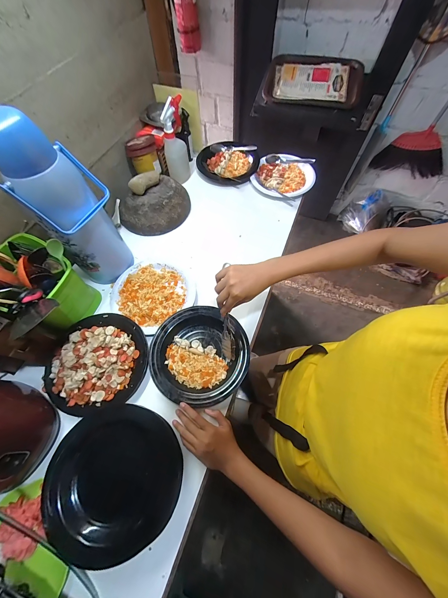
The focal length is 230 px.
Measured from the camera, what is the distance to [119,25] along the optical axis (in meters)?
0.57

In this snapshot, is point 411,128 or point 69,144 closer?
point 69,144

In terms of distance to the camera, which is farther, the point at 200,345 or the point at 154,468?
the point at 200,345

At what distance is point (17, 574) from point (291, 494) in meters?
0.48

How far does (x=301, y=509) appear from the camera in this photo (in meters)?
0.34

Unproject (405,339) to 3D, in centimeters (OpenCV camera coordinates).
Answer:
(17.1, 3.8, 21.7)

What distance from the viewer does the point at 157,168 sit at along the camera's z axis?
28.61 inches

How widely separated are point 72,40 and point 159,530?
963mm

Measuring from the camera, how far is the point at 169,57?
2.231ft

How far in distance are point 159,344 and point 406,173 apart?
1.75 meters

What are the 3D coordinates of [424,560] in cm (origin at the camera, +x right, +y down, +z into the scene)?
(13.9, 18.1, 16.0)

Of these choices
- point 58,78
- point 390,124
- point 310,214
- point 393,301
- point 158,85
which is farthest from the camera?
point 310,214

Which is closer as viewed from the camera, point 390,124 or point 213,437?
point 213,437

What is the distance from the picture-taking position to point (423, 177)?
4.445 feet

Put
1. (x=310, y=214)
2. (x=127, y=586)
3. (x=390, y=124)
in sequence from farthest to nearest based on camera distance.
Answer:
(x=310, y=214) → (x=390, y=124) → (x=127, y=586)

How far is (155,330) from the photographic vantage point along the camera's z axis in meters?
0.57

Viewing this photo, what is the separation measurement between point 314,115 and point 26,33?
1050mm

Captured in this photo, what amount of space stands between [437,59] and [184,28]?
1.17 m

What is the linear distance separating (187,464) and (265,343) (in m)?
0.95

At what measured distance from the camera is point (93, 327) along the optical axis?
56.7 cm

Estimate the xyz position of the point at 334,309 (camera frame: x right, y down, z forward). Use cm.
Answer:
(73.0, 7.0, 152.1)

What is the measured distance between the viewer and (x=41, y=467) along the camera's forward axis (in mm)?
464

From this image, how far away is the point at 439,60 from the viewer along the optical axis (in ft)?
3.17
